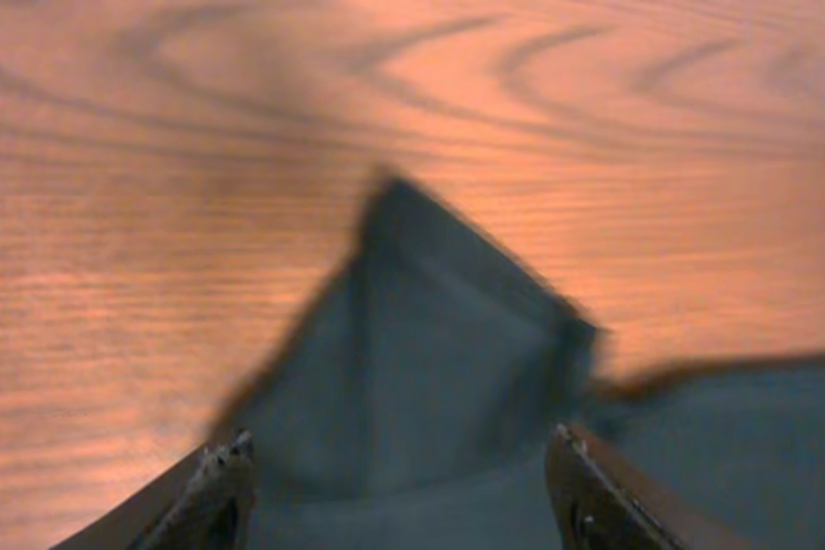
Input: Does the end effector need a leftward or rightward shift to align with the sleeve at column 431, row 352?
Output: Right
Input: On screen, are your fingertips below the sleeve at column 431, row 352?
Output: Yes
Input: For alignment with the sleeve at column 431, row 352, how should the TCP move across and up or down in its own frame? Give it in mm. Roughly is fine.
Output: 14 millimeters right, then 71 millimeters down
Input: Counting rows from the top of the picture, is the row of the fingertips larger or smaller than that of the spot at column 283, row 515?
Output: Smaller
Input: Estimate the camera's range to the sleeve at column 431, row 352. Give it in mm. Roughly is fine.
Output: 248 millimeters
